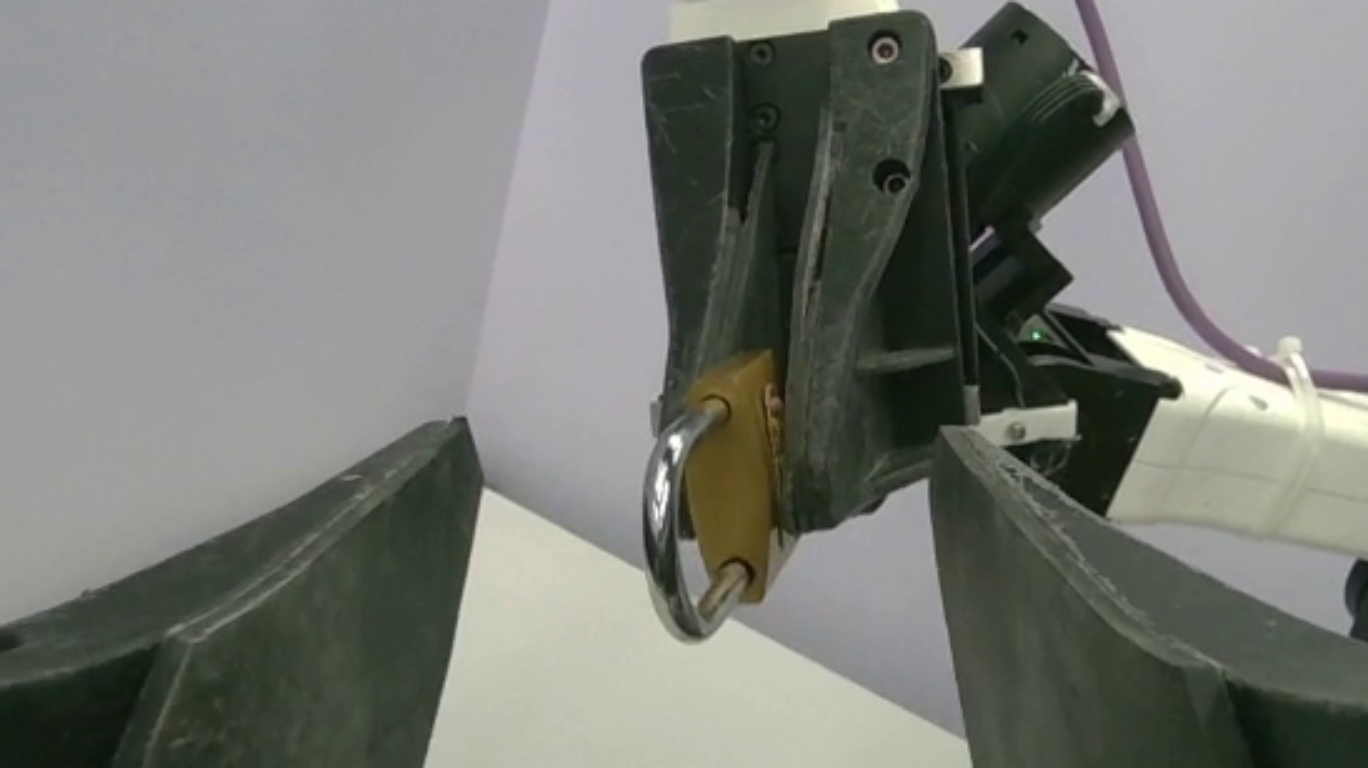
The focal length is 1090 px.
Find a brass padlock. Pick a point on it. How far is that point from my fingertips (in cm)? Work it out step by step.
Where the fingertips would meet: at (705, 440), depth ≈ 14.9 cm
Brass padlock: at (729, 484), depth ≈ 17.5 cm
Forward = object depth - fingertip depth = 17.5 - 14.9 = 2.6 cm
Right of the fingertips ≈ 0.3 cm
Down from the fingertips ≈ 1.0 cm
Straight-line distance = √(forward² + right² + down²) = √(2.6² + 0.3² + 1.0²) = 2.8 cm
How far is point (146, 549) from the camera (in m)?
0.78
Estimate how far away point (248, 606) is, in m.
0.08
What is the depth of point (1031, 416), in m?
0.32
